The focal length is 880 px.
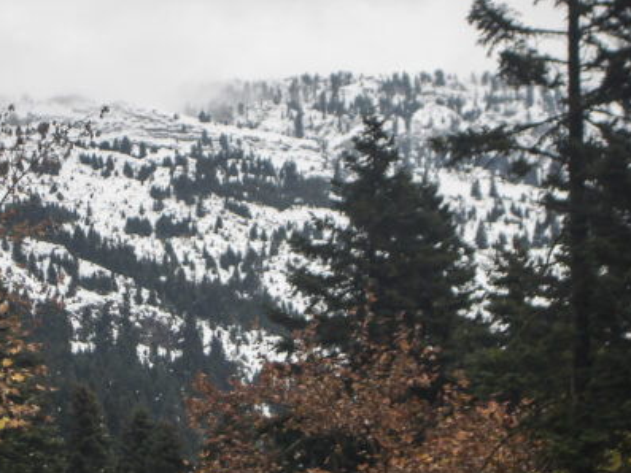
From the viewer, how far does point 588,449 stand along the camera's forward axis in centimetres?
1353

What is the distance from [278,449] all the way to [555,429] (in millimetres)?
11010

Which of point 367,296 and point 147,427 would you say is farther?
point 147,427

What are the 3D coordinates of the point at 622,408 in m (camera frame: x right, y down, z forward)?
(4.20, 2.45, 13.18)

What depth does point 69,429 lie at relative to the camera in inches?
2303

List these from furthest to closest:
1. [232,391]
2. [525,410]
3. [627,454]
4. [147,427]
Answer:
[147,427]
[232,391]
[525,410]
[627,454]

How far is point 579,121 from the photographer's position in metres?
15.3

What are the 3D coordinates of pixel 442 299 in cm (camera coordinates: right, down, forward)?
(358, 188, 2677)

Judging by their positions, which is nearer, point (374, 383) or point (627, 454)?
point (627, 454)

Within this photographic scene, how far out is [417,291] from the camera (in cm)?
2672

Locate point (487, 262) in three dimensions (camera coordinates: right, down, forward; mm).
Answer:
(3512, 600, 19625)

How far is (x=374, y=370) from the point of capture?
73.0 feet

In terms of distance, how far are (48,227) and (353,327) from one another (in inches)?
518

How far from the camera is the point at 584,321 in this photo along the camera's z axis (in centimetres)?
1435

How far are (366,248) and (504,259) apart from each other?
12077 mm

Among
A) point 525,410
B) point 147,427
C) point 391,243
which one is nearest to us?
point 525,410

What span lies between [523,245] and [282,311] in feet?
46.2

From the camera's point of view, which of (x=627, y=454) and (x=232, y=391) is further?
(x=232, y=391)

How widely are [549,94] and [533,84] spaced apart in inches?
60.7

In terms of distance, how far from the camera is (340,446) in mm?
21688

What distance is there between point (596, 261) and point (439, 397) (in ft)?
35.9

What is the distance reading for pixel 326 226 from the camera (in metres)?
29.3

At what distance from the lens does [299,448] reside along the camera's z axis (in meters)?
22.9
